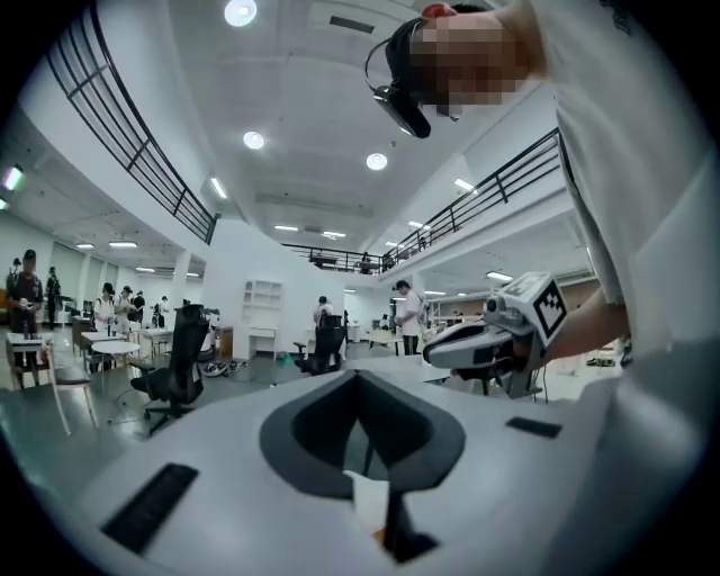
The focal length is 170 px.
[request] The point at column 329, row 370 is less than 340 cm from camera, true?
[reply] Yes
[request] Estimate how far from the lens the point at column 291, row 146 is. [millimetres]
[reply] 4022 mm
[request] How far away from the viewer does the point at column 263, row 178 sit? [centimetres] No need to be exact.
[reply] 514 cm
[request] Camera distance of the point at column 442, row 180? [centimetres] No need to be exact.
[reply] 463 cm
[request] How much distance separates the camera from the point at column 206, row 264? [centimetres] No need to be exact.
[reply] 363 cm
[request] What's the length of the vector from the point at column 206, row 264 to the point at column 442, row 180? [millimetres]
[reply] 7404 mm
